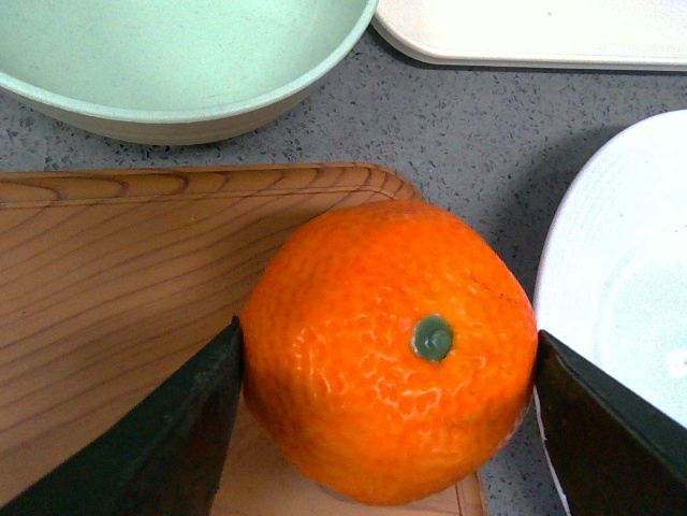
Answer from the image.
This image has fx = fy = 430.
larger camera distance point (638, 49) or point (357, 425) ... Point (638, 49)
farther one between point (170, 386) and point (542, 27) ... Point (542, 27)
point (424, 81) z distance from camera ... 7.6 inches
